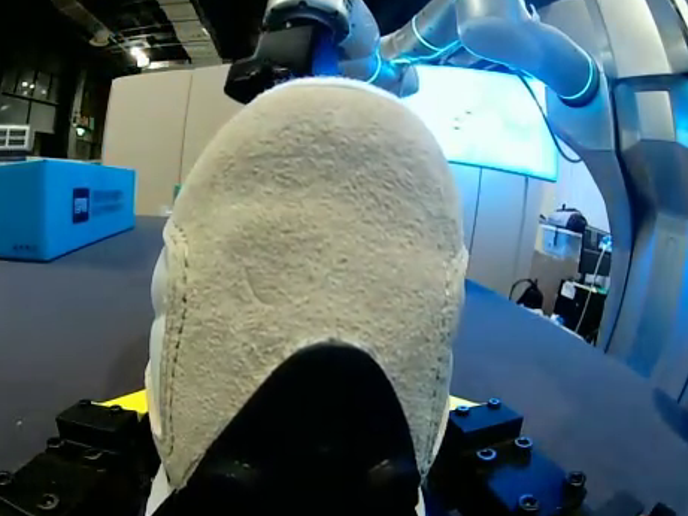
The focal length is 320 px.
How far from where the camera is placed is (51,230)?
28.6 centimetres

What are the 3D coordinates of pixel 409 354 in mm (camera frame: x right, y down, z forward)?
(13, 18, 56)

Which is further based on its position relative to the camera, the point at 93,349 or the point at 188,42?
the point at 188,42

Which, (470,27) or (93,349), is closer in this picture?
(93,349)

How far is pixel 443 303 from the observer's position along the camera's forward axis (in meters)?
0.06

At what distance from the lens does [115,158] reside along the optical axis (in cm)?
200.5

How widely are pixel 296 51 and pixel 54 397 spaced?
0.33m

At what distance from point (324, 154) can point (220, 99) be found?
2.46 metres

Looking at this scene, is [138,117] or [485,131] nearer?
[485,131]

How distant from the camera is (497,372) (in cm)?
20.4

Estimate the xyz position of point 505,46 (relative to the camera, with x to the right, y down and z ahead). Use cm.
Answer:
(26.3, -31.8, 35.7)

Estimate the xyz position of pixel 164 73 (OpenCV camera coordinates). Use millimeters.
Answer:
(-1383, -1544, 1949)

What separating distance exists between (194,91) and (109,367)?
8.224 ft

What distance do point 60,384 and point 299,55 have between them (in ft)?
1.06

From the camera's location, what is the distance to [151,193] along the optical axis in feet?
6.93

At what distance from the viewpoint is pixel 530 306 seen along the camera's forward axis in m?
2.30

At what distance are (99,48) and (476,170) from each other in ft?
19.17

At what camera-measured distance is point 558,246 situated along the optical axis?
7.955ft

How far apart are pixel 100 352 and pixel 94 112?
5.98 metres

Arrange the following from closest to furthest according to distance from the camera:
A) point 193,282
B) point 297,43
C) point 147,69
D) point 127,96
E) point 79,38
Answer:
point 193,282 → point 297,43 → point 127,96 → point 79,38 → point 147,69

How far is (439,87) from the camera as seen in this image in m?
1.77

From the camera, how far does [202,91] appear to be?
78.78 inches

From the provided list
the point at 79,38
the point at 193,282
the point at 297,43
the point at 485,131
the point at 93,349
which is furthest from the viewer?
the point at 79,38
